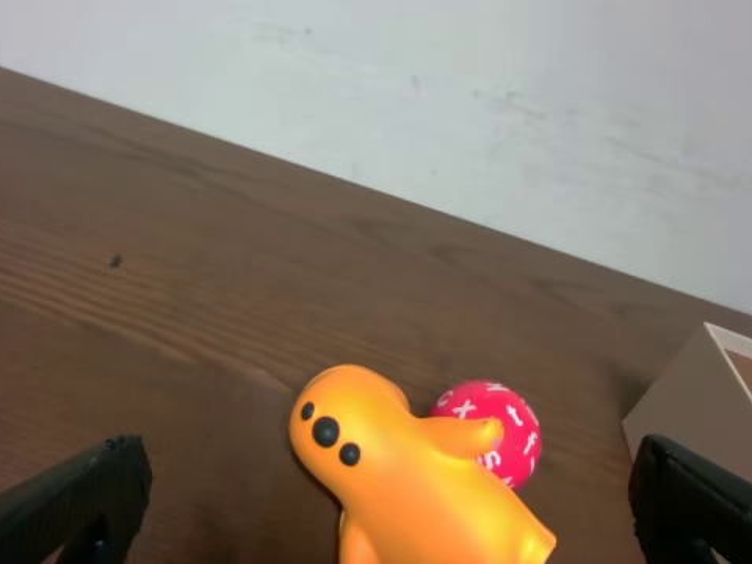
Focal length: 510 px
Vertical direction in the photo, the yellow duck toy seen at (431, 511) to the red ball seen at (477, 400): up.
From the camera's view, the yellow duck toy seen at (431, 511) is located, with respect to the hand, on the right.
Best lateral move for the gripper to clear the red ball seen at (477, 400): left.
